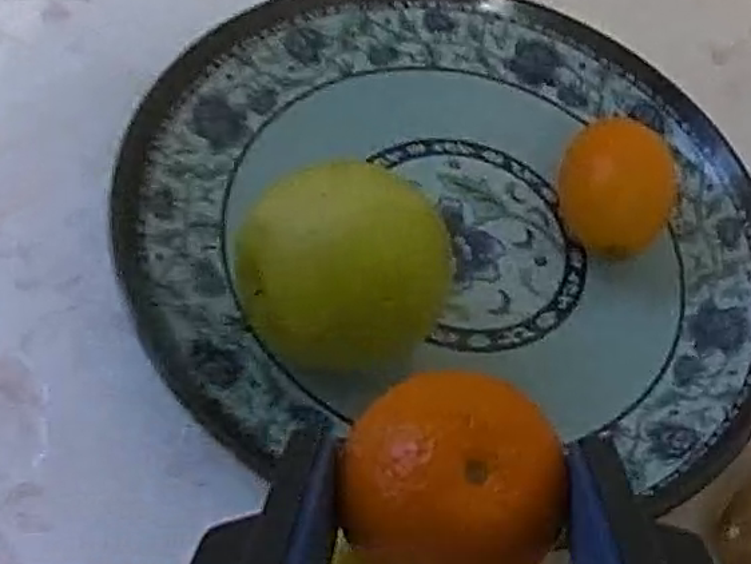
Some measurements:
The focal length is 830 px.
Prompt: Rotate the picture 90 degrees clockwise: which edge, bottom or top, is the blue-patterned ceramic plate located at <691, 377> now closer to?
A: bottom
B: top
Response: A: bottom

Prompt: Which direction, right or left, would you tug the blue-patterned ceramic plate located at <691, 377> to get it nearer the middle of the image?
A: right
B: left
Response: B: left

